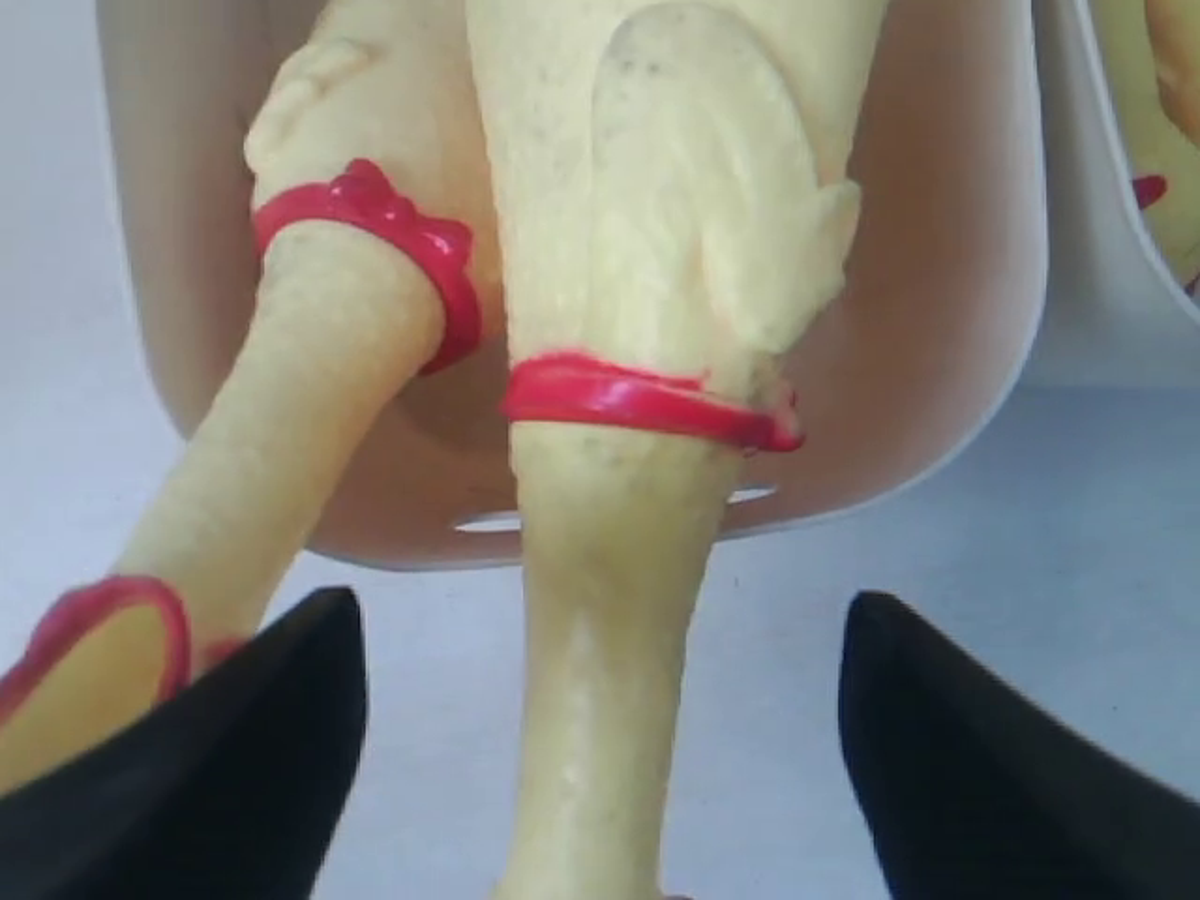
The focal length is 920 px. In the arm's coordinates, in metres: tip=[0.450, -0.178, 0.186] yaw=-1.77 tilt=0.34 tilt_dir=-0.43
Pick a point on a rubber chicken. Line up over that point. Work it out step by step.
Rubber chicken: pixel (364, 141)
Going straight down, the gripper lands at: (593, 603)
Error right in the image ≈ -0.043 m
Error up in the image ≈ 0.084 m
Image right, in the arm's axes = (cos(yaw), sin(yaw)) = (cos(-1.77), sin(-1.77)) = (-0.198, -0.980)
Image up, in the arm's axes = (-sin(yaw), cos(yaw)) = (0.980, -0.198)
Move = error right × image right + error up × image up = -0.043 × (-0.198, -0.980) + 0.084 × (0.980, -0.198) = (0.091, 0.026) m
New position = tip + move = (0.450, -0.178) + (0.091, 0.026) = (0.541, -0.152) m
Length of the move = √(0.091² + 0.026²) = 0.095 m
Lined up already (within 0.02 m)? 0.095 ≥ 0.02, so no
